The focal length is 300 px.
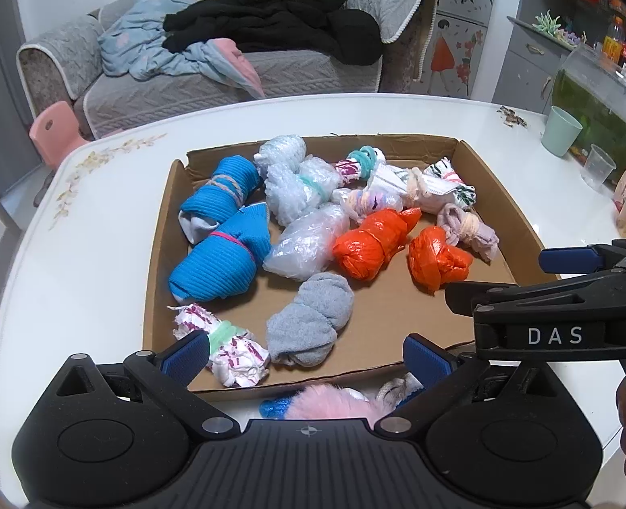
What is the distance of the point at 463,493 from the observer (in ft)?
0.12

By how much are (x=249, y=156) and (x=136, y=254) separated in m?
0.15

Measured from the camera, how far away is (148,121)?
0.90 metres

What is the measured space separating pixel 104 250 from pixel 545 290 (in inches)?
13.87

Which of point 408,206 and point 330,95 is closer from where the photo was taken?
point 408,206

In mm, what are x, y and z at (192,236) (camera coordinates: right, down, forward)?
(-104, -16, 248)

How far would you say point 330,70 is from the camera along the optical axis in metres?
0.96

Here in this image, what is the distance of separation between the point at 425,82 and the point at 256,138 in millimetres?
1330

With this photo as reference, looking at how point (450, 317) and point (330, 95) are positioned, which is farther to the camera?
point (330, 95)

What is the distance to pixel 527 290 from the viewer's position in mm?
91

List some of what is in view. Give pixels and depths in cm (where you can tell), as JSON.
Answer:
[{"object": "mint cup", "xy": [561, 129]}, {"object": "shallow cardboard tray", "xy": [156, 251], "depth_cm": 20.0}, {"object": "clear cup", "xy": [597, 166]}, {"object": "green tie", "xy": [222, 334]}]

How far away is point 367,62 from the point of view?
92.4cm

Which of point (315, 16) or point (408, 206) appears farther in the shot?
point (315, 16)

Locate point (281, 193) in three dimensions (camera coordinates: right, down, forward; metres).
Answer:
(-0.026, -0.049, 0.243)

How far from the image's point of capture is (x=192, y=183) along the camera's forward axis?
0.975ft

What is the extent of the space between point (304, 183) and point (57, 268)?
287 millimetres

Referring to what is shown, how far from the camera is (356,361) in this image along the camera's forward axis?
20.3 cm

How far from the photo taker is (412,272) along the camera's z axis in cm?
24.7
